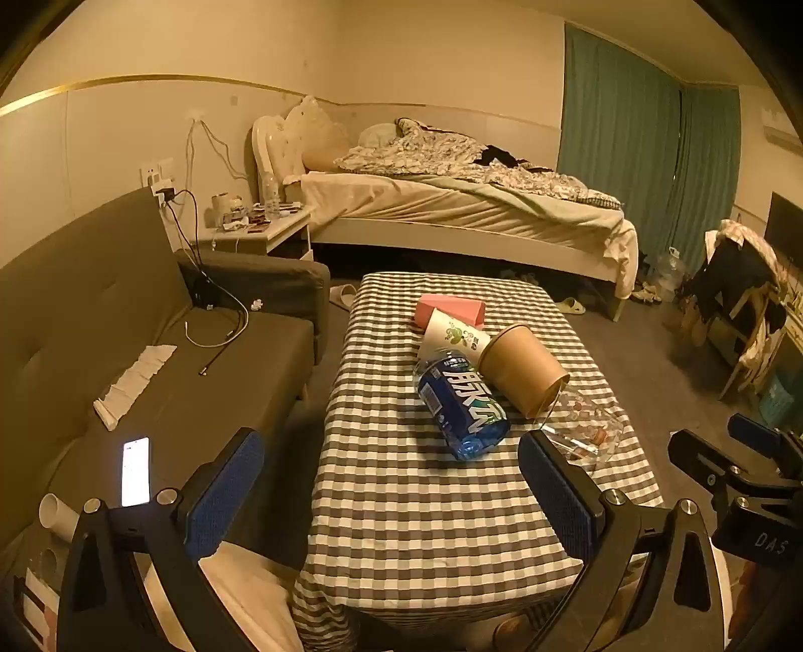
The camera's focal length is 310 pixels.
Suppose the robot spins its wrist half a turn around the camera's viewing axis. Would the blue bottle @ (472,422) then appear left or right of the phone? Return JSON.
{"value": "left"}

If this photo were mirrored left-to-right, would the blue bottle @ (472,422) then appear to the right of the phone? Return JSON.
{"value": "no"}

